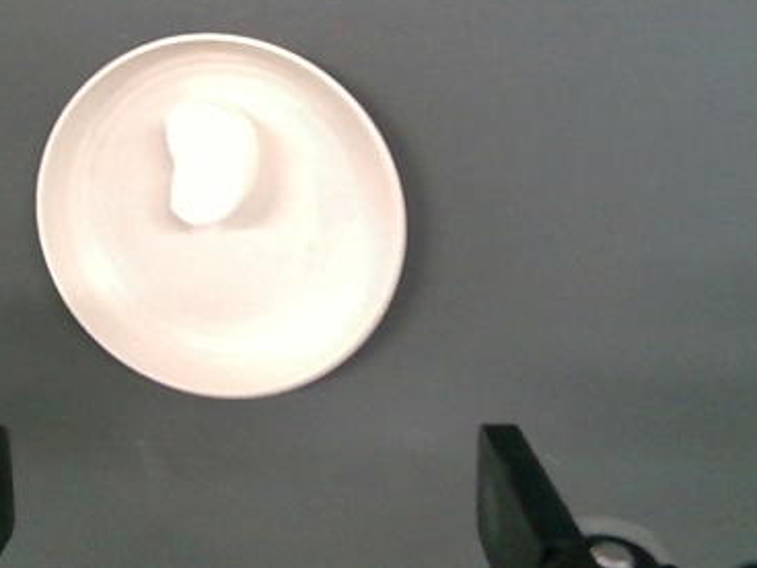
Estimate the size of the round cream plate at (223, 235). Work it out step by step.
Physical size ≈ 19.5 cm
Opposite edges: (38, 216), (404, 216)
Apparent size = 404 - 38 = 366 px
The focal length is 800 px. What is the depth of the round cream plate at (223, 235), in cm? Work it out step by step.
Depth = focal length * physical size / apparent size = 800 * 19.5 / 366 = 42.6 cm
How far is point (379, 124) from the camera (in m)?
0.422
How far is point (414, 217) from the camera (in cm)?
42.9
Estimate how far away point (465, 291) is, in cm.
43.4
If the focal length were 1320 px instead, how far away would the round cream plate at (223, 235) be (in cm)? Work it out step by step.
Depth = focal length * physical size / apparent size = 1320 * 19.5 / 366 = 70.3 cm
